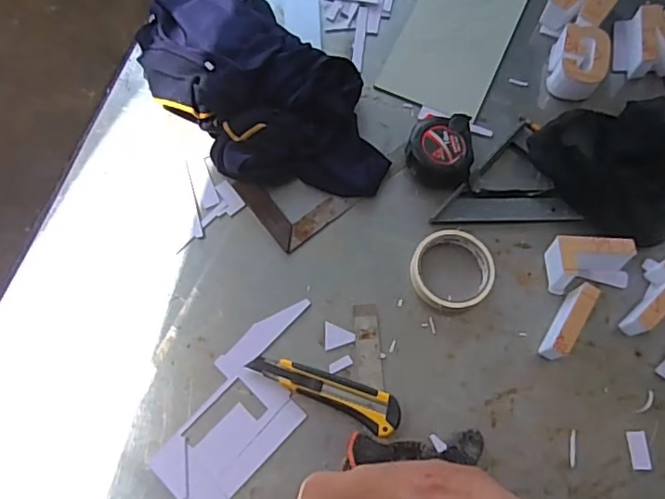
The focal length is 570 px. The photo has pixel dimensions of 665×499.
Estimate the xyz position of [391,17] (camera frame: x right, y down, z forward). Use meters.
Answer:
(0.082, -0.325, 0.781)

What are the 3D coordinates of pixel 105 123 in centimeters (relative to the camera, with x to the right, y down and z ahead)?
(-29.7, -16.6, 72.6)

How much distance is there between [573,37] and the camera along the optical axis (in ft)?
2.35

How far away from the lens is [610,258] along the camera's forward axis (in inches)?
24.88

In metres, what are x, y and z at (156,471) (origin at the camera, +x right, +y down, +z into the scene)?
(-0.183, 0.230, 0.593)

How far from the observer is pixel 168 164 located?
0.70 m

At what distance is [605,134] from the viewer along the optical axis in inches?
27.52

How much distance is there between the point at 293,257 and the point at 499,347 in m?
0.25

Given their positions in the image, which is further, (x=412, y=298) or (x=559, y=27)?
(x=559, y=27)

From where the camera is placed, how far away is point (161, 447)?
23.71 inches

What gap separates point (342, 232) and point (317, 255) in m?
0.04

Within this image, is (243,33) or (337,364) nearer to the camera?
(337,364)

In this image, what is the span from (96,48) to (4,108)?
0.33m

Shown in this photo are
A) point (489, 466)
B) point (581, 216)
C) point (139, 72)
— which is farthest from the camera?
point (139, 72)

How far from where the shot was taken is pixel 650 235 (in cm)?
67.1

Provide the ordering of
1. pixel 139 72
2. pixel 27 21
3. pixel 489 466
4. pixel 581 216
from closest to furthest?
pixel 489 466
pixel 581 216
pixel 139 72
pixel 27 21

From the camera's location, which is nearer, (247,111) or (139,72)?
(247,111)

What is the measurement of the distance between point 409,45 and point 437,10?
73 millimetres

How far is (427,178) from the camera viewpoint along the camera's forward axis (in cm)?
67.7

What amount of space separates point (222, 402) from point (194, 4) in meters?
0.51

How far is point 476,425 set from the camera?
0.61 m

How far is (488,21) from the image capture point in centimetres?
77.6

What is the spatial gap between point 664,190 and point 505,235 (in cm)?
19.5
